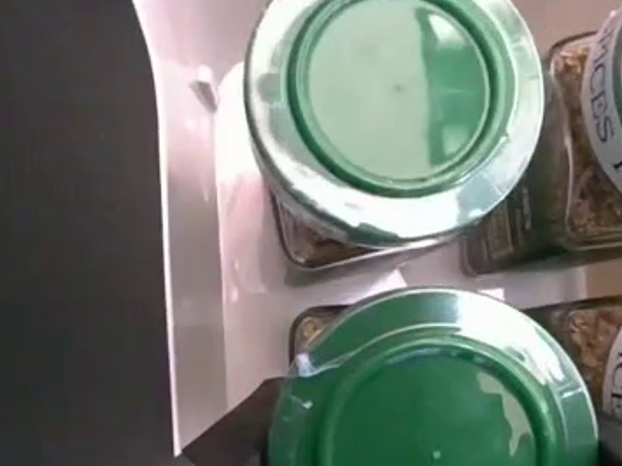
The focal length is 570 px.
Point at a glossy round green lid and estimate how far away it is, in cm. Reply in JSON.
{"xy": [433, 433], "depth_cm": 7.7}
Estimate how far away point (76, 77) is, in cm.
19.1
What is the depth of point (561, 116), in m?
0.108
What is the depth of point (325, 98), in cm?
7.9
